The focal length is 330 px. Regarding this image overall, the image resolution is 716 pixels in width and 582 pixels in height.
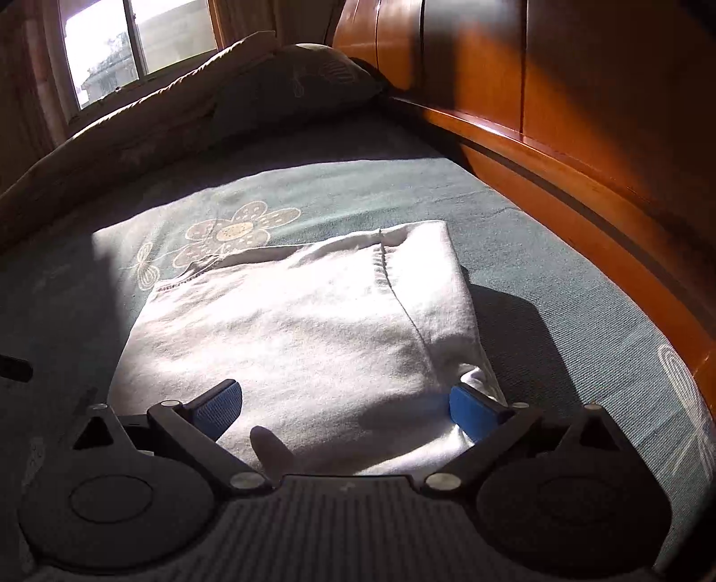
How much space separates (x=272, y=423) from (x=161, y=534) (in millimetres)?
109

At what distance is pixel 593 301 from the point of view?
200mm

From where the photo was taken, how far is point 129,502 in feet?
0.146

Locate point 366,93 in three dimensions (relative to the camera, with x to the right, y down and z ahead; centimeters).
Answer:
(4.8, -48.4, 65.8)

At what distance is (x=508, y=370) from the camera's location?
173 mm

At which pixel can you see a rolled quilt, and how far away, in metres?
(134,134), 0.733 metres

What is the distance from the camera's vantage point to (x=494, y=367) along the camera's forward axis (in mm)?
177

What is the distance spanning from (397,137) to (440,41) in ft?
0.627

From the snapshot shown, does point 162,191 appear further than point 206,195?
Yes

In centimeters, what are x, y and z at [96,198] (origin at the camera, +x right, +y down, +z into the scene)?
(-69.7, -30.1, 71.7)

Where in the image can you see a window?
[134,40]

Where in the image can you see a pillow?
(295,85)

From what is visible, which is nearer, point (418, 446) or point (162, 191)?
point (418, 446)

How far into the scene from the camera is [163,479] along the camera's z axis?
53 mm

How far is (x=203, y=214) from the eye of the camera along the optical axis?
1.304 feet

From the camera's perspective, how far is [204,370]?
174 mm

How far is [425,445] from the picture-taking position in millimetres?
126

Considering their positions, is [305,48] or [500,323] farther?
[305,48]

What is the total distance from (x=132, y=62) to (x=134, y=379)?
9.217 ft

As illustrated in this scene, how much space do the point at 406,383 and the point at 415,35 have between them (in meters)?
0.602

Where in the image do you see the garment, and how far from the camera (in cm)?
(304,323), 20.8 cm
